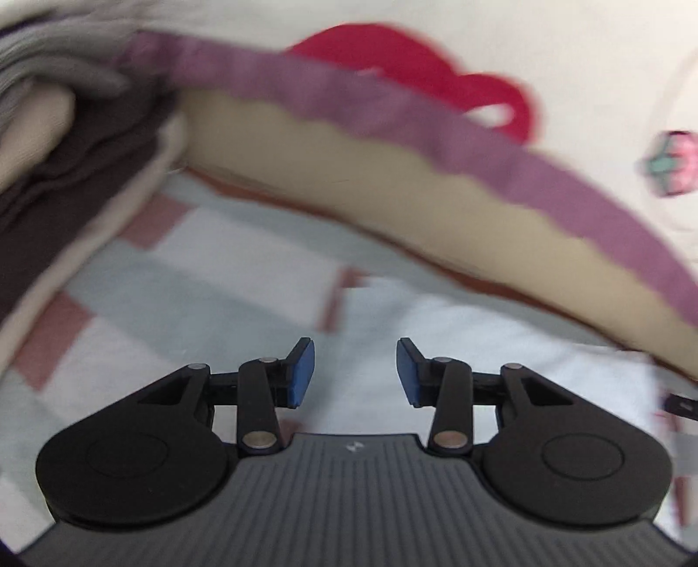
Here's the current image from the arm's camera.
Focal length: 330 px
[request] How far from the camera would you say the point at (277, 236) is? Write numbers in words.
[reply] nine inches
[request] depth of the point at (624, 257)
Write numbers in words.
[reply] ten inches
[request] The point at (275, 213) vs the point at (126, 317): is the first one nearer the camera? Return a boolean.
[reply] false
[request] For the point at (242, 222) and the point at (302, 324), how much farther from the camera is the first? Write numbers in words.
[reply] two inches
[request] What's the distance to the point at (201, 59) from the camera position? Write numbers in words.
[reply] nine inches
